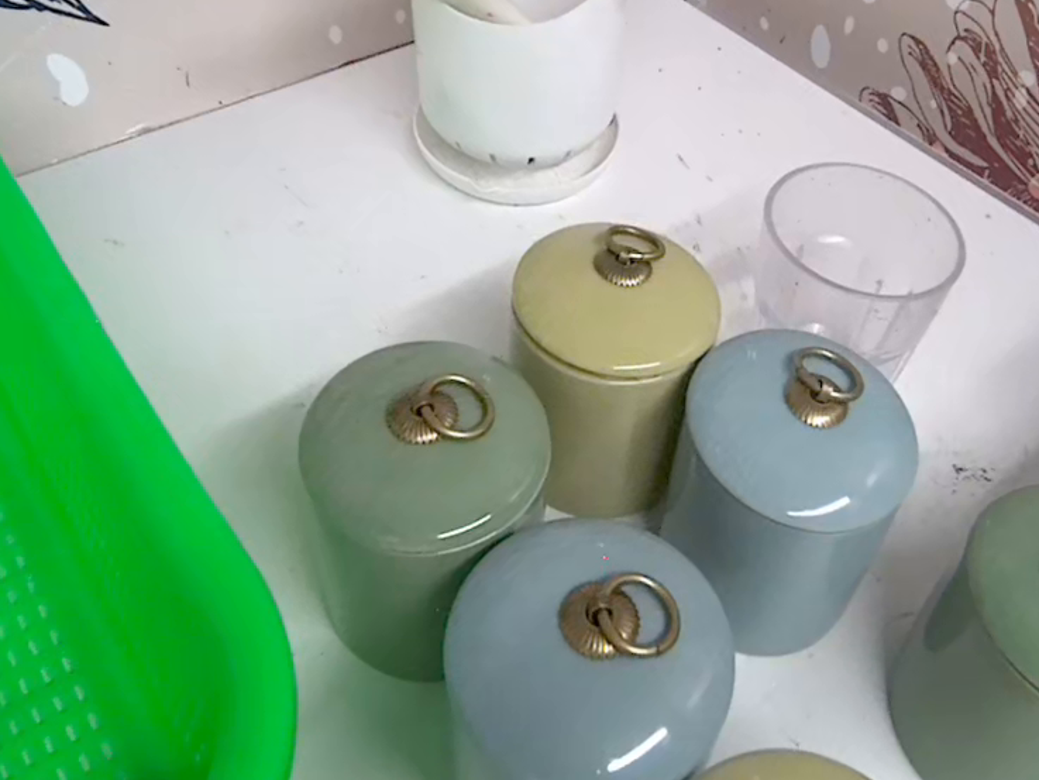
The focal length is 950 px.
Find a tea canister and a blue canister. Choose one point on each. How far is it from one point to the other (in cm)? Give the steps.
Tea canister: pixel (587, 650), depth ≈ 24.9 cm
Blue canister: pixel (794, 474), depth ≈ 30.2 cm
Gap across the image ≈ 7.4 cm
Depth gap = 30.2 − 24.9 = 5.3 cm
Distance = √(gap across the image² + depth gap²) = √(7.4² + 5.3²) = 9.1 cm
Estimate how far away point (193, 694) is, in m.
0.28
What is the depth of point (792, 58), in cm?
76.0
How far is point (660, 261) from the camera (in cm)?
35.9
